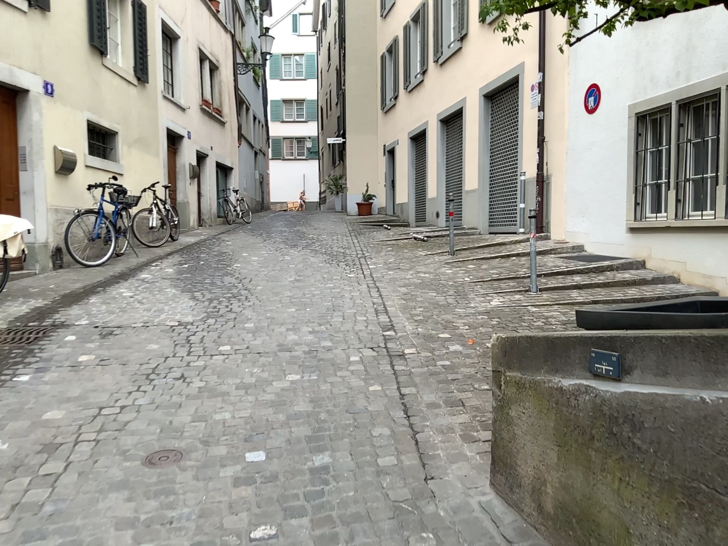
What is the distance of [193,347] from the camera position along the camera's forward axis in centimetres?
436

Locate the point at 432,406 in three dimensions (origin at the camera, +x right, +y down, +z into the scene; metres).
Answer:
(0.39, 0.71, 3.21)

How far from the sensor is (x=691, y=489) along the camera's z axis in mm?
1559

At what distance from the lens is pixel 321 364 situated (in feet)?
13.0

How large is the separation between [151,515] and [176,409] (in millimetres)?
995

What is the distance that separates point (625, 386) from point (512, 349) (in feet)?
2.07

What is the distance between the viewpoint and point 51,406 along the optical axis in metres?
3.31

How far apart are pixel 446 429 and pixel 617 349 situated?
50.6 inches

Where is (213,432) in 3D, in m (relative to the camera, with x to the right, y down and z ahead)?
(-0.71, 0.78, 2.97)

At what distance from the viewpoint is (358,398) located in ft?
11.0

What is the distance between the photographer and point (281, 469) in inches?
102

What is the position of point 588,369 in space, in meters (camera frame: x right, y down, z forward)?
(0.70, 0.29, 1.84)

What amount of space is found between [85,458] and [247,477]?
2.61ft

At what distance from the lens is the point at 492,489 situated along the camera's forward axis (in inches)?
93.7

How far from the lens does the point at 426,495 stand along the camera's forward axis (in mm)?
2367

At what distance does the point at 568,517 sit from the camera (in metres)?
1.97

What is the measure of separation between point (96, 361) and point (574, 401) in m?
3.23
